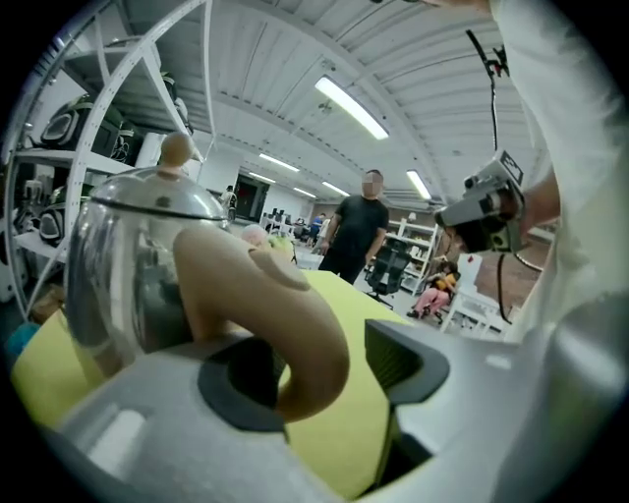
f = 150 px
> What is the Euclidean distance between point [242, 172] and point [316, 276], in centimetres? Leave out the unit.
521.8
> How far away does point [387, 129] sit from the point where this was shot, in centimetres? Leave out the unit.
193.2
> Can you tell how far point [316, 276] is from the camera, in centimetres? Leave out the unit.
65.2
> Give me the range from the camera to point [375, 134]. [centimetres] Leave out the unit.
172.5
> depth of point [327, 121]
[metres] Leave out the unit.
2.187
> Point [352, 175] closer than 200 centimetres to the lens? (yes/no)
No
